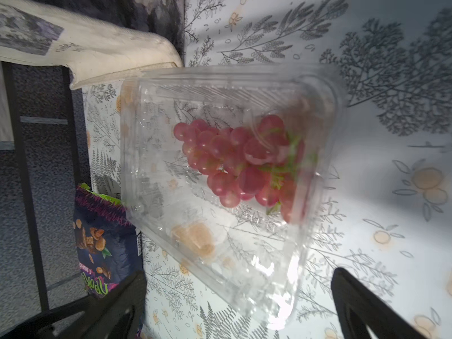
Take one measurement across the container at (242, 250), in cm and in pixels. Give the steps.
True span ≈ 23.5 cm
Edges: (232, 66), (232, 307)
Span in the image = 307 - 66 = 241 px
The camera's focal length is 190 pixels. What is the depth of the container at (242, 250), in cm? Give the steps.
Depth = focal length · true span / span in the image = 190 · 23.5 / 241 = 18.5 cm
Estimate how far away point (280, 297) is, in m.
0.175
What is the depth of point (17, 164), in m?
0.379
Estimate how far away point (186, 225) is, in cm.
24.3
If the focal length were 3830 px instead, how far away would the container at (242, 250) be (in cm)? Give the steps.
Depth = focal length · true span / span in the image = 3830 · 23.5 / 241 = 373.5 cm
